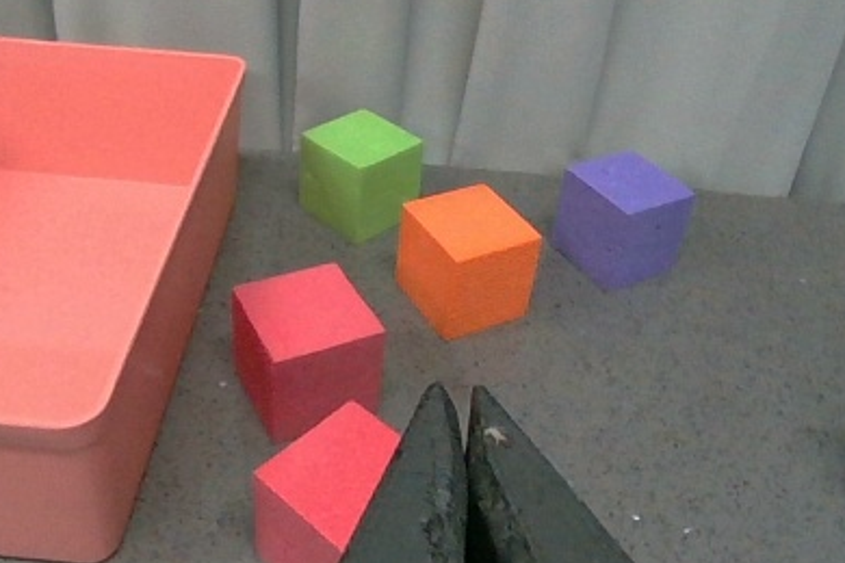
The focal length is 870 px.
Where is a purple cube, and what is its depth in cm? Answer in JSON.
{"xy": [622, 208], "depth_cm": 53.4}
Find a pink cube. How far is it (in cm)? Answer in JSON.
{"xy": [315, 490], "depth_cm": 34.5}
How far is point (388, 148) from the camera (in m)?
0.578
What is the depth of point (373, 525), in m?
0.075
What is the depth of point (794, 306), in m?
0.565
